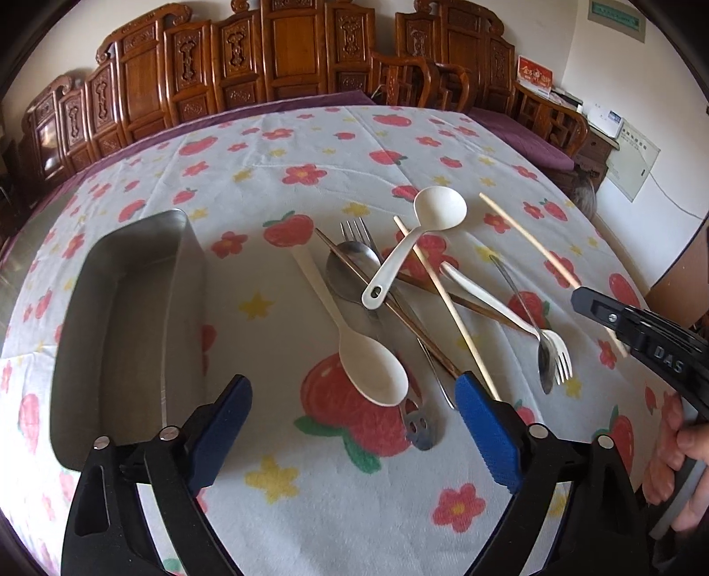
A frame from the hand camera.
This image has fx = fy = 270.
Tell me how far into the scene the cream plastic spoon at (355, 337) sits, measured from the camera. (Unit: mm) -> 188
Report the depth value at the strawberry-print tablecloth at (310, 488). (Unit: mm) -> 133
How far off is the steel spoon at (345, 273) from whoever took this picture (mm)? -> 212
Which one is deeper in the image, the white plastic fork at (510, 310) or the white ladle-shaped spoon at (441, 209)? -> white ladle-shaped spoon
Work out how far the steel fork at (361, 233) is from the white ladle-shaped spoon at (441, 209). (Unit: mm) -> 90
What is the distance between the camera and the spot at pixel (557, 342) (mm)? -> 179
depth of the steel fork at (361, 233)
(Unit: mm) -> 253
Are the camera and the metal tray at (129, 328) separated by more than 400 mm? True or false? -> False.
